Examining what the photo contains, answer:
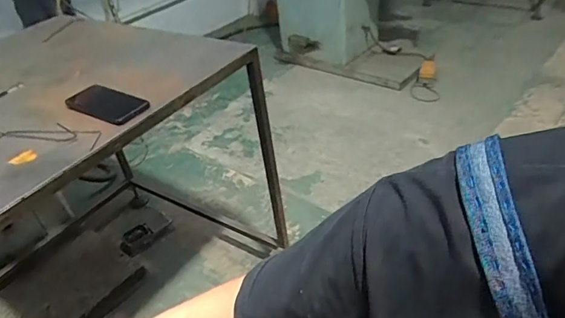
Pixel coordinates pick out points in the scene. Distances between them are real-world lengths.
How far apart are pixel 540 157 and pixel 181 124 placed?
2224 millimetres

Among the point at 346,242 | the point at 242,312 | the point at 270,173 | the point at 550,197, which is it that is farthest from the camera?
the point at 270,173

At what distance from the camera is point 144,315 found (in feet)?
4.65

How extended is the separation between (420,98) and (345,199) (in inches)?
28.47

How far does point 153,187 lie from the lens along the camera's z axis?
1681mm

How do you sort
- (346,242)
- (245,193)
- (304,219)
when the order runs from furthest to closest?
(245,193) → (304,219) → (346,242)

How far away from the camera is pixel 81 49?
3.719 feet

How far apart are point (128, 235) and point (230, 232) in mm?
402

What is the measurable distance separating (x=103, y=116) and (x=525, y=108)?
1750mm

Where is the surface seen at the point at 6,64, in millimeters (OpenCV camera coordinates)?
(-711, -244, 1125)

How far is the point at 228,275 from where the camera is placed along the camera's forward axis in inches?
59.24

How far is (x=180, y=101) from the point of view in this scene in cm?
83.1

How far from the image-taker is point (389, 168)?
1.74m

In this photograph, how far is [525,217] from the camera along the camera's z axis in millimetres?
193

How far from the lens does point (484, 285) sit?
0.645 ft

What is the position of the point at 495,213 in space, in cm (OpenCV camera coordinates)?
(9.7, 2.5, 19.9)

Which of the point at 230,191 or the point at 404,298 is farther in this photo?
the point at 230,191

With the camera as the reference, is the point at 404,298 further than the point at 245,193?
No

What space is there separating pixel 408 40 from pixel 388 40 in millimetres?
111

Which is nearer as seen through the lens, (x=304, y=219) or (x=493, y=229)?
(x=493, y=229)

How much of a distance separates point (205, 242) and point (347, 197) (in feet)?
1.90

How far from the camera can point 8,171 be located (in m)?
0.69

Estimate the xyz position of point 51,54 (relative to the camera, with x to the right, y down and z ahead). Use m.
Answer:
(-0.620, -0.281, 1.170)
